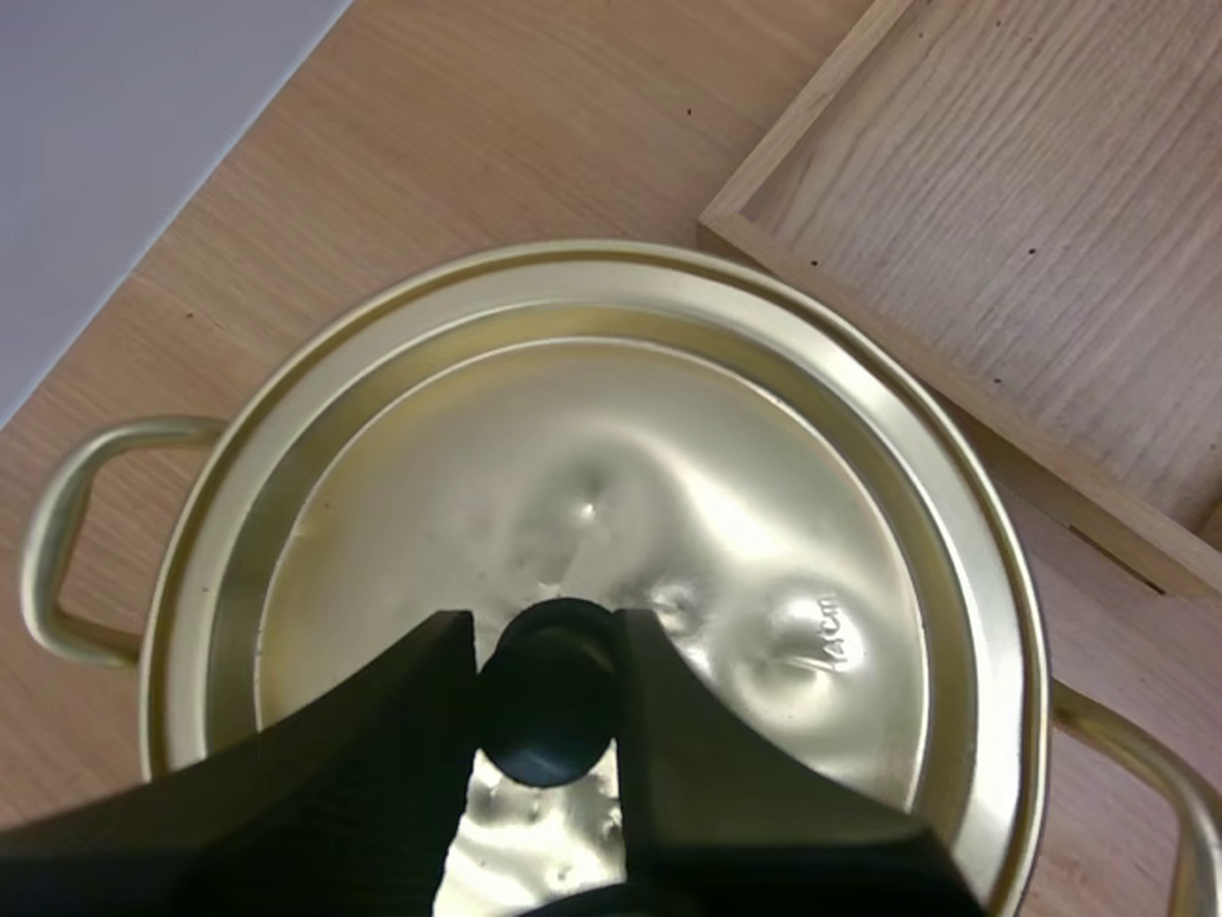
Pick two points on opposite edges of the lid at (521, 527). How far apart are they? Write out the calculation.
Real size ≈ 16.2 cm
Endpoints: (203, 475), (1036, 613)
Apparent size = sqrt((1036 - 203)^2 + (613 - 475)^2) = 844 px
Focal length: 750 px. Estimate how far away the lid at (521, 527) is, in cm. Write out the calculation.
Depth = focal length * real size / apparent size = 750 * 16.2 / 844 = 14.4 cm
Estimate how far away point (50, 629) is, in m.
0.14
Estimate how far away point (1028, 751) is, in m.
0.13
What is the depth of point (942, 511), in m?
0.14
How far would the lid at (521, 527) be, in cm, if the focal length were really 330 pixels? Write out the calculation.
Depth = focal length * real size / apparent size = 330 * 16.2 / 844 = 6.3 cm
